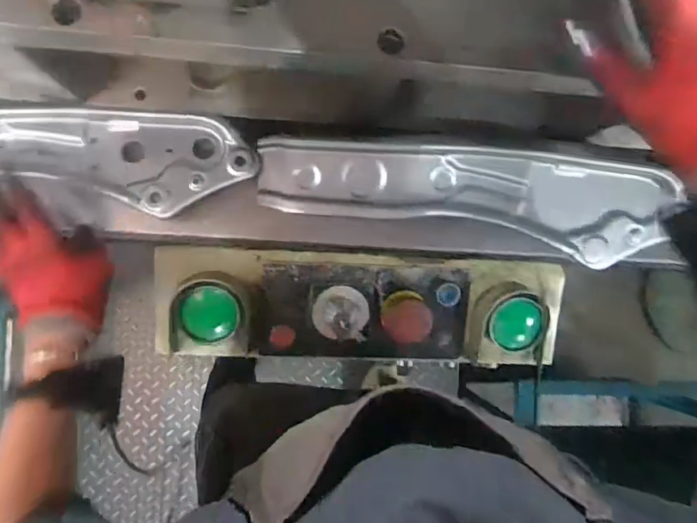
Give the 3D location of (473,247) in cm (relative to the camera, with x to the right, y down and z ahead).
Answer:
(14.5, -1.6, 63.2)

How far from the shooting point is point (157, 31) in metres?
0.41

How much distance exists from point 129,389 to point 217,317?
228mm

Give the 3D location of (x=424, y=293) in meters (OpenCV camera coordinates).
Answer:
(0.094, 0.039, 0.664)

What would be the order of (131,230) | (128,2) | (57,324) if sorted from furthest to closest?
(131,230)
(57,324)
(128,2)

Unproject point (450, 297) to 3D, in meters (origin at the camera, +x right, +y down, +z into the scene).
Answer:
(0.126, 0.044, 0.666)

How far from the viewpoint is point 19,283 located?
0.51m

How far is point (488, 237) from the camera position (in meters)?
0.62

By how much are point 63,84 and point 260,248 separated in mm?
264

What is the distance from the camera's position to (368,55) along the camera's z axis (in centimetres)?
47.8

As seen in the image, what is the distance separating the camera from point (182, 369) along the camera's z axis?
2.691 feet

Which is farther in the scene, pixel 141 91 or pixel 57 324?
pixel 141 91

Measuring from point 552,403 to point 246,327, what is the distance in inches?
16.28

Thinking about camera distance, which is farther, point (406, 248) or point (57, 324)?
point (406, 248)

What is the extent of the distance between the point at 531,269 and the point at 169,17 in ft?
1.65

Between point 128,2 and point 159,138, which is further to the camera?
point 159,138

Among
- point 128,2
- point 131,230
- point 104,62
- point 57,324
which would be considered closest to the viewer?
point 128,2

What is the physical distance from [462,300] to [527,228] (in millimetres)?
134

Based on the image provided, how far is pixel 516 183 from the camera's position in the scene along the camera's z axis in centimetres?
57.2

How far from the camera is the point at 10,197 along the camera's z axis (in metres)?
0.51

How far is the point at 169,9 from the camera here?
40.2 centimetres

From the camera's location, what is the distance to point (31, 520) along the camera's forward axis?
0.37m

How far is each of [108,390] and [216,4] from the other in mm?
365
